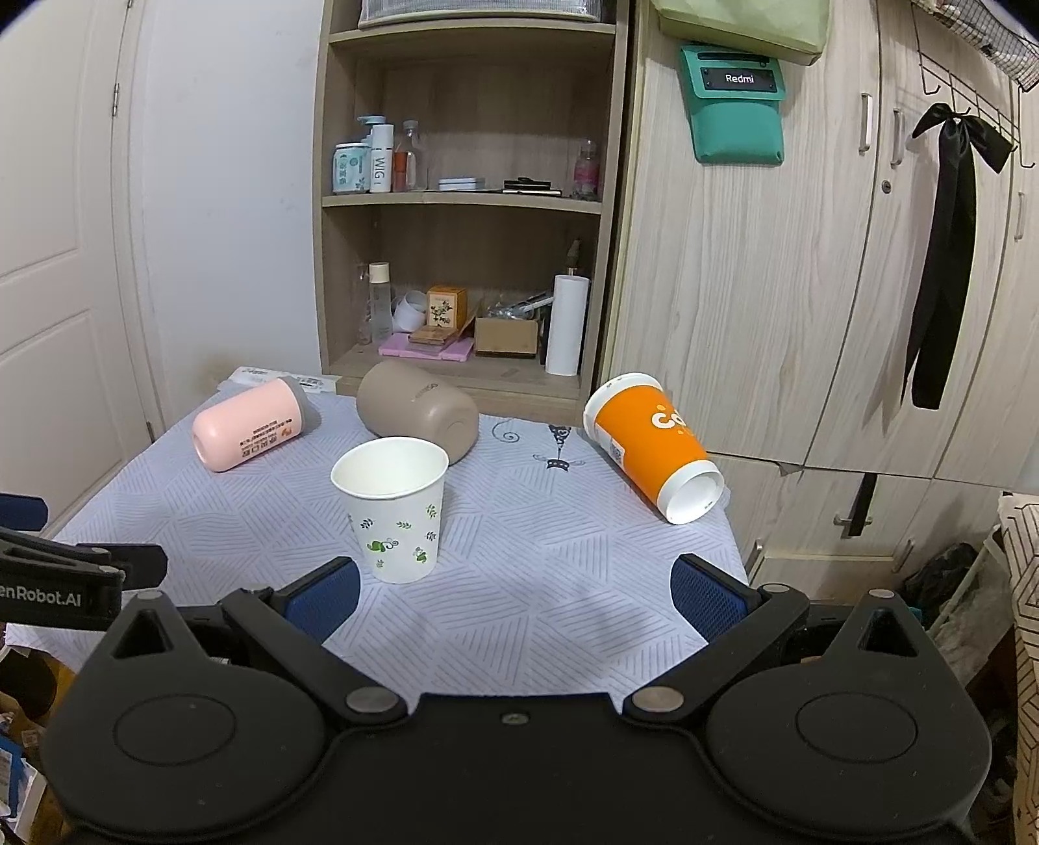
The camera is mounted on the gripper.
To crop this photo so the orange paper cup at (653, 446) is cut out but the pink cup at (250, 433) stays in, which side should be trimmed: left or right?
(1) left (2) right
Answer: (2) right
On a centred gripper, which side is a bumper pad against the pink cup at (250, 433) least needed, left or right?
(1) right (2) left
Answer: (1) right
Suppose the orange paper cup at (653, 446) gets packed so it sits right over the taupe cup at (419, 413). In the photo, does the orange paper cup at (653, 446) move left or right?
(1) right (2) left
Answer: (2) left
